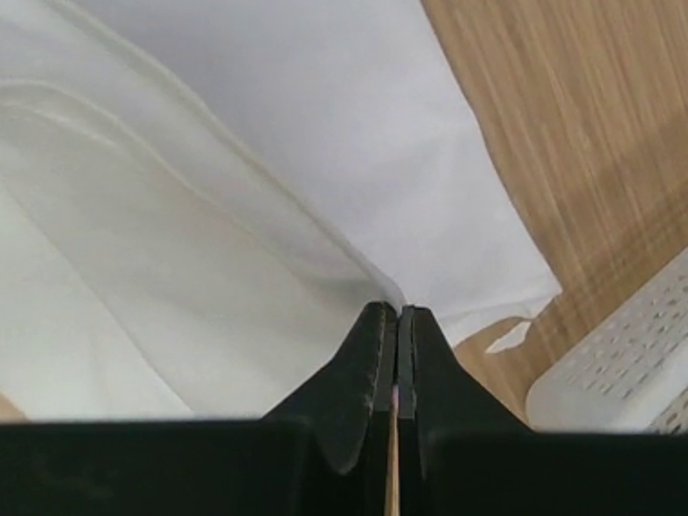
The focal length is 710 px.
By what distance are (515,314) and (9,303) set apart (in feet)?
0.749

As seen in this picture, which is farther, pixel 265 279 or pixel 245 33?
pixel 245 33

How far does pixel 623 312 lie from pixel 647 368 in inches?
2.92

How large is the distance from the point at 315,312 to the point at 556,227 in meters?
0.198

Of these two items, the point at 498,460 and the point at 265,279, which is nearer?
the point at 498,460

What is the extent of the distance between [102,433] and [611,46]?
0.371 metres

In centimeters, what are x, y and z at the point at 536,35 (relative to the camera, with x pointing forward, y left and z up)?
(33.6, -9.4, 10.9)

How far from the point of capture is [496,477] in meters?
0.033

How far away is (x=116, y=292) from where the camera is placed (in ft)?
0.810

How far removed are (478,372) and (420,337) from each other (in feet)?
0.819

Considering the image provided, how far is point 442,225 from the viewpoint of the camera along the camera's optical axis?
13.20 inches

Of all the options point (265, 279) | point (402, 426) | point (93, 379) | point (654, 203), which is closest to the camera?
point (402, 426)

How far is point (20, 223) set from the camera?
254 mm

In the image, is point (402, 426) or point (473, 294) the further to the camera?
point (473, 294)

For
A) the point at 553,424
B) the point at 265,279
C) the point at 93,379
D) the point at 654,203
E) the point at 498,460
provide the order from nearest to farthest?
the point at 498,460
the point at 265,279
the point at 93,379
the point at 553,424
the point at 654,203

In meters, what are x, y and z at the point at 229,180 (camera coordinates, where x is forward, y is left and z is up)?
(0.201, 0.032, 0.022)

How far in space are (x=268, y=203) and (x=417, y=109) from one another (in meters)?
0.146

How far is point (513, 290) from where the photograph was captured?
357 mm

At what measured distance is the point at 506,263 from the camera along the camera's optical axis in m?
0.353

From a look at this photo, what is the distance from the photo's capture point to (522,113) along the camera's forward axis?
0.341 m

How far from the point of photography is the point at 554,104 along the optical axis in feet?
1.138

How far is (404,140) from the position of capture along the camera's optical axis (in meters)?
0.320

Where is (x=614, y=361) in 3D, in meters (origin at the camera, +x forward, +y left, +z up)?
(0.323, -0.127, -0.048)
